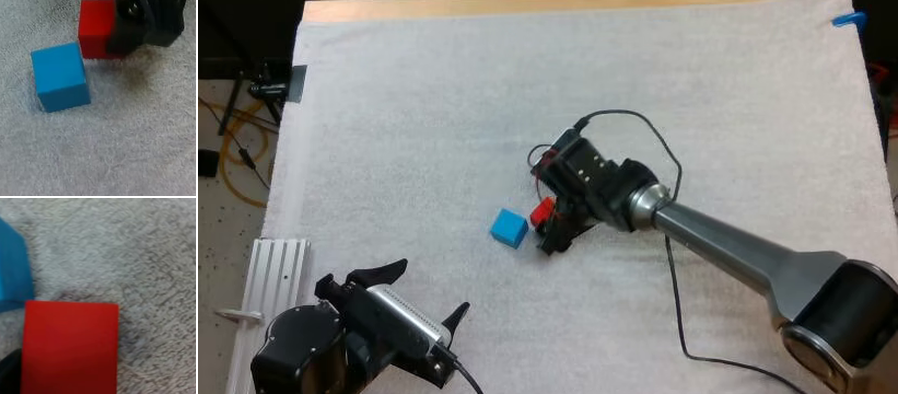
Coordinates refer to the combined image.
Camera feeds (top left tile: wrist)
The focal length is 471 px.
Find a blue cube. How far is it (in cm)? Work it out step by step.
Location: (59, 77)
Edges: (52, 46), (66, 108)
Apparent size = √((66 - 52)² + (108 - 46)²) = 64 px
Real size ≈ 5.2 cm
Distance from the camera = focal length · real size / apparent size = 471 · 5.2 / 64 = 38.3 cm
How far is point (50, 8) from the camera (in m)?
0.449
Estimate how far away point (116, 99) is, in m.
0.387
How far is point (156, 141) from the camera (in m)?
0.363
